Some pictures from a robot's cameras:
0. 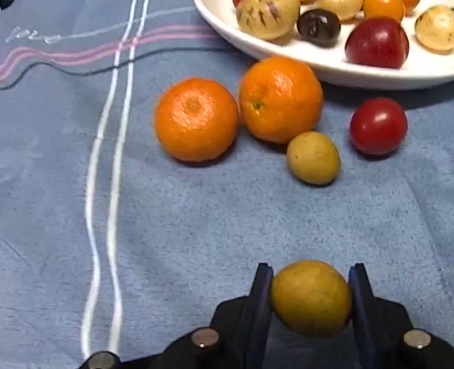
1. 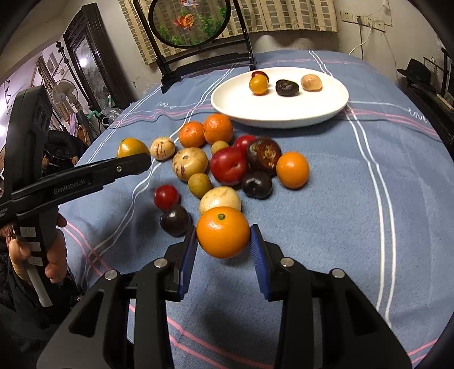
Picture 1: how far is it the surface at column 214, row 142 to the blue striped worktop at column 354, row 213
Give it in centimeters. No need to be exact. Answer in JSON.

{"answer_cm": 19}

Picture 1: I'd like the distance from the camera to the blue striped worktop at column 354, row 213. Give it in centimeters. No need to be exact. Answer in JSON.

{"answer_cm": 13}

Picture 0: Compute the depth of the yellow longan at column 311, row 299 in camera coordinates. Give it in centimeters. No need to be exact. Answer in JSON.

{"answer_cm": 10}

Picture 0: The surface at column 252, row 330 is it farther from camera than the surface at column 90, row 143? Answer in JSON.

{"answer": false}

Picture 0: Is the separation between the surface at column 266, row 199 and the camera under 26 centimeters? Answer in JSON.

{"answer": true}

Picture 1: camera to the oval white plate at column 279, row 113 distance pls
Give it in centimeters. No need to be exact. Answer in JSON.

{"answer_cm": 26}

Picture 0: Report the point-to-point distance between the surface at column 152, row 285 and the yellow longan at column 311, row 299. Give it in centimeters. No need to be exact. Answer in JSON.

{"answer_cm": 8}

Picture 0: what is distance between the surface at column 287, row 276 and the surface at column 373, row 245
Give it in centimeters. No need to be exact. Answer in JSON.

{"answer_cm": 6}

